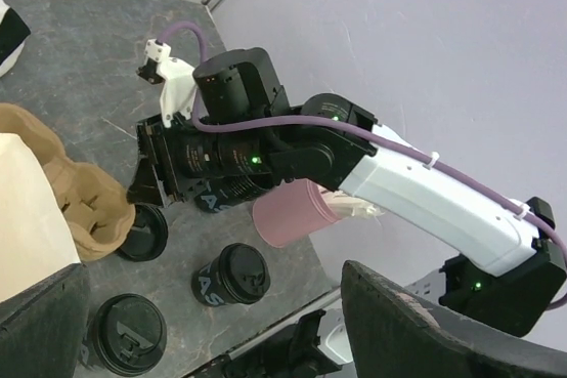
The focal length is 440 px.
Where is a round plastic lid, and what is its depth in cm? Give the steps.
Location: (246, 269)
Opposite edges: (233, 244), (259, 299)
Size in the image = sqrt((259 - 233)^2 + (299 - 244)^2) = 61 px
True size ≈ 8.8 cm
Depth = focal length * true size / size in the image = 440 * 8.8 / 61 = 63.5 cm
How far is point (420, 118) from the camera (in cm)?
80.0
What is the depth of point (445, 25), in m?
0.75
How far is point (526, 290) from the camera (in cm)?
40.3
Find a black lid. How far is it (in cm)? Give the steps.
Location: (131, 326)
Opposite edges: (131, 294), (131, 376)
Size in the image = 376 - 294 = 82 px
True size ≈ 8.7 cm
Depth = focal length * true size / size in the image = 440 * 8.7 / 82 = 46.7 cm
